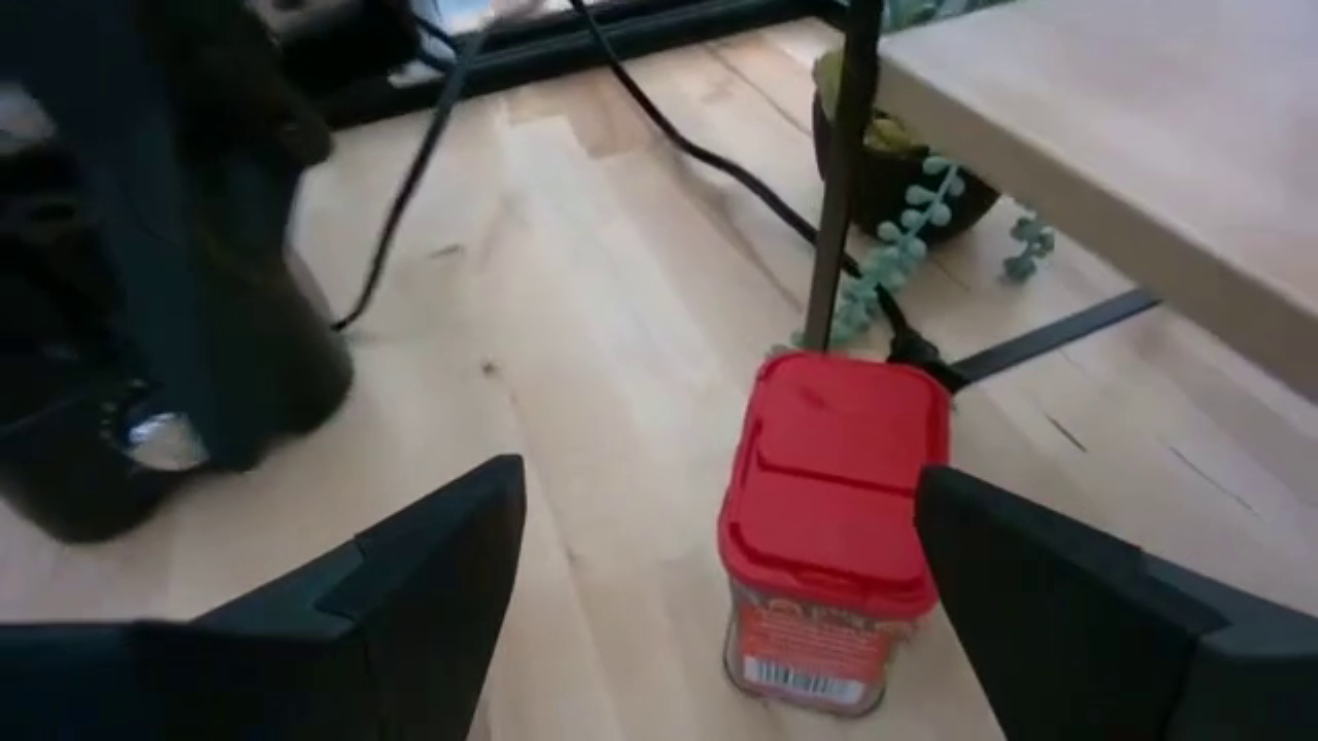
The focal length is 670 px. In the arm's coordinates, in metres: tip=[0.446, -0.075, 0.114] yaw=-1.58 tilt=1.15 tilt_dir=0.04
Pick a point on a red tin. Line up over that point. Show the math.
Red tin: at (828, 523)
Where the gripper would land: (743, 724)
Gap right in the picture: about 0.022 m
Gap up in the picture: about 0.013 m
Picture right, in the arm's axes = (cos(yaw), sin(yaw)) = (cos(-1.58), sin(-1.58)) = (-0.009, -1.000)
Picture up, in the arm's axes = (-sin(yaw), cos(yaw)) = (1.000, -0.009)
Move = gap right * picture right + gap up * picture up = 0.022 * (-0.009, -1.000) + 0.013 * (1.000, -0.009) = (0.013, -0.022) m
Target = tip + move = (0.446, -0.075) + (0.013, -0.022) = (0.459, -0.097) m
Distance to move = sqrt(0.013^2 + (-0.022)^2) = 0.026 m
Lined up to begin with (within 0.02 m)? 0.026 >= 0.02, so no
